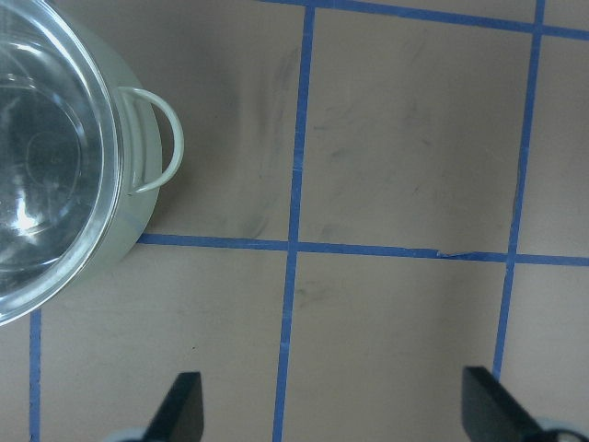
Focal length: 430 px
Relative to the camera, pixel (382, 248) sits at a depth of 43.8 cm.
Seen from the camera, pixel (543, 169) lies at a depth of 44.8 cm.
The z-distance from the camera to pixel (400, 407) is 45.9 cm.
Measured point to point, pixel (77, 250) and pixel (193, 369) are 20.4 cm apart.
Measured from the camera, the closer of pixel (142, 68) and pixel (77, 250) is pixel (77, 250).
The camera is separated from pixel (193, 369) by 43.1 cm.
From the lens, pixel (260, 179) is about 41.7 cm away.
